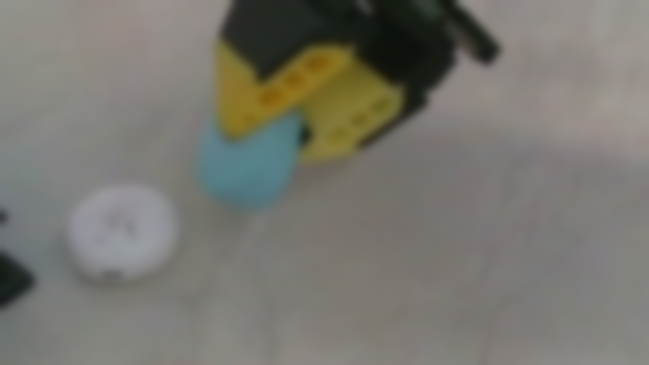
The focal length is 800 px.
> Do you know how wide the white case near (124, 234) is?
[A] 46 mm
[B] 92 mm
[A]
